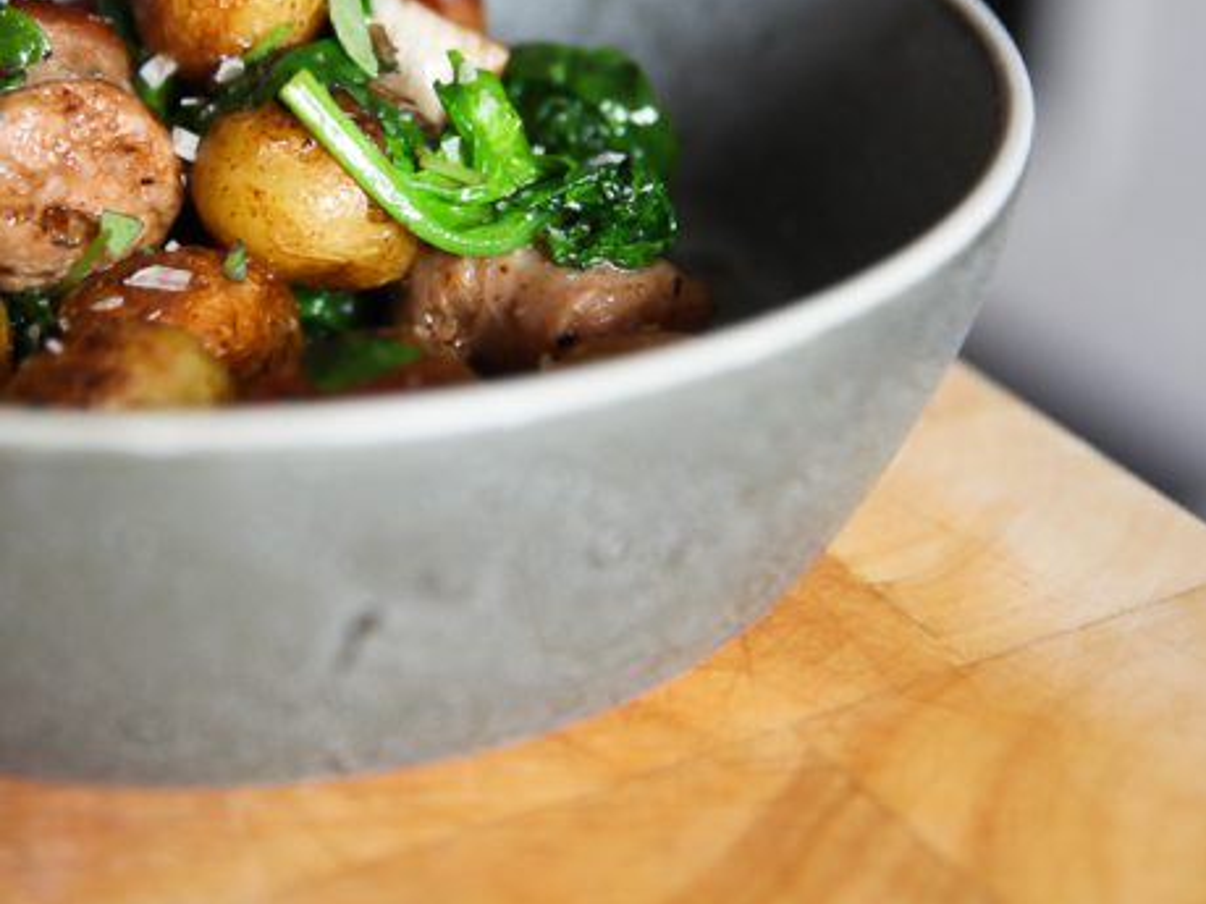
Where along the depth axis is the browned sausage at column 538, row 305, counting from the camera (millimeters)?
Somewhere near 467 millimeters.
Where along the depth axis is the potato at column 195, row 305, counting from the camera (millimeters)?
Somewhere near 437 millimeters.
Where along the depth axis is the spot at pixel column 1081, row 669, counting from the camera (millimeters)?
Somewhere near 442 millimeters.
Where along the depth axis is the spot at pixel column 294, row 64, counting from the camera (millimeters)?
Somewhere near 467 millimeters.
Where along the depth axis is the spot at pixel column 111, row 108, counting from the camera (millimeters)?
Somewhere near 451 millimeters.
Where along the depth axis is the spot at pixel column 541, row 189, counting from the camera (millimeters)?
Somewhere near 477 millimeters.
